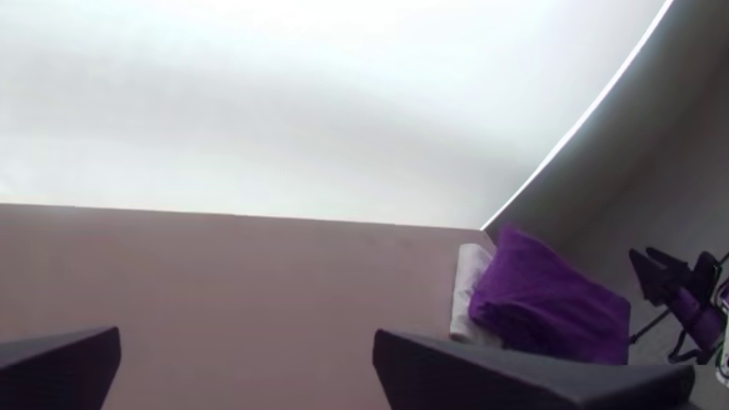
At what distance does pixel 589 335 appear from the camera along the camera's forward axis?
0.630 m

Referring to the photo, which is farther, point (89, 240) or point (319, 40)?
point (319, 40)

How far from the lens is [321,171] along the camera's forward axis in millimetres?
742

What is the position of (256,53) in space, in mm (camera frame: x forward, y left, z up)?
(510, 127, 194)

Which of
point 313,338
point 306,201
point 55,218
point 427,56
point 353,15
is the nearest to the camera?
point 55,218

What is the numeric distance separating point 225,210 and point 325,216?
0.218 m

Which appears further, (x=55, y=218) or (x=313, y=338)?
(x=313, y=338)

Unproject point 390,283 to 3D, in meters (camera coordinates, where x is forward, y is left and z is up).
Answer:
(0.621, -0.040, -0.111)

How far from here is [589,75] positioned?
948mm

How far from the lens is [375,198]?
2.895 ft

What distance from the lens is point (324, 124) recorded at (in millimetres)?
662

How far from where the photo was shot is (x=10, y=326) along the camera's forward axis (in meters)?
0.260

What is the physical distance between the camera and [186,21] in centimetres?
42.9

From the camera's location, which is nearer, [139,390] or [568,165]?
[139,390]

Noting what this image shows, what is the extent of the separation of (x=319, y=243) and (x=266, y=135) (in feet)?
0.584

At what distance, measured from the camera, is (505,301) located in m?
0.618

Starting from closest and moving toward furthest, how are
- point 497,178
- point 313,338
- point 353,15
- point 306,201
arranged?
point 313,338 → point 353,15 → point 306,201 → point 497,178

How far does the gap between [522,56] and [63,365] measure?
86.4 centimetres

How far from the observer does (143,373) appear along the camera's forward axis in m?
0.316

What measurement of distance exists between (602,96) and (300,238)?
961 mm

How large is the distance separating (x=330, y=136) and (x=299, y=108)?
91 mm

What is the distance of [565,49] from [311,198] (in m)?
0.637

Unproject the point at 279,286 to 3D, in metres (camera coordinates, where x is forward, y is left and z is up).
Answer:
(0.487, 0.097, -0.095)
